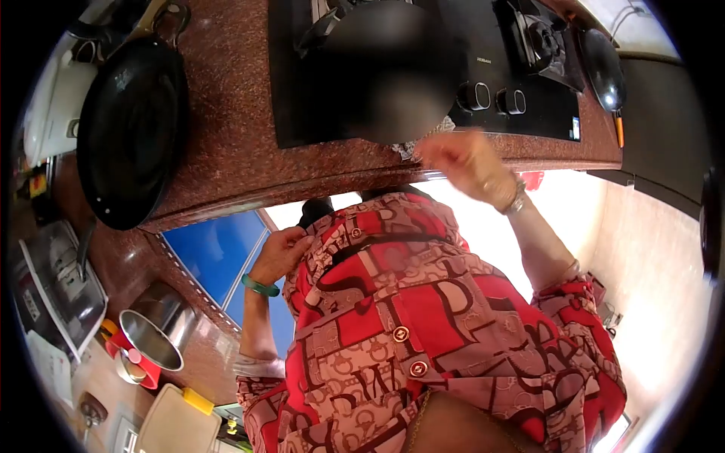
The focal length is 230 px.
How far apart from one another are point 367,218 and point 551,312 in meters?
0.27

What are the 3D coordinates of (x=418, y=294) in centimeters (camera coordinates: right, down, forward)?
(4.4, 5.4, 17.7)

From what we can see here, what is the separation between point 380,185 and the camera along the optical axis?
38.9 cm

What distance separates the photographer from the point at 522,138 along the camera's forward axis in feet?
1.30

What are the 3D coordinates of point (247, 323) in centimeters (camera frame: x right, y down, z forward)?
(-17.1, 14.4, 29.1)

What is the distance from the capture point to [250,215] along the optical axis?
101.0 cm

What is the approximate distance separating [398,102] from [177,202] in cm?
40.8

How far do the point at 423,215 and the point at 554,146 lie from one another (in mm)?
442

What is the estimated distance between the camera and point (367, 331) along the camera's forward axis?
0.17 meters

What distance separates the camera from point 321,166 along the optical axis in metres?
0.35

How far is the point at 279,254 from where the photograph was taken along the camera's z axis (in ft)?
1.08

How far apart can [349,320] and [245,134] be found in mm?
313

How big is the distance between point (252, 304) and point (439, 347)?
0.27 meters

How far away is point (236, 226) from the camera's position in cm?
103.7

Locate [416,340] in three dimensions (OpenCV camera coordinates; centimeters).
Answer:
(3.9, 8.4, 15.4)

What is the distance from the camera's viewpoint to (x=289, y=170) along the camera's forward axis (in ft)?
1.14

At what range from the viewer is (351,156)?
0.36 metres
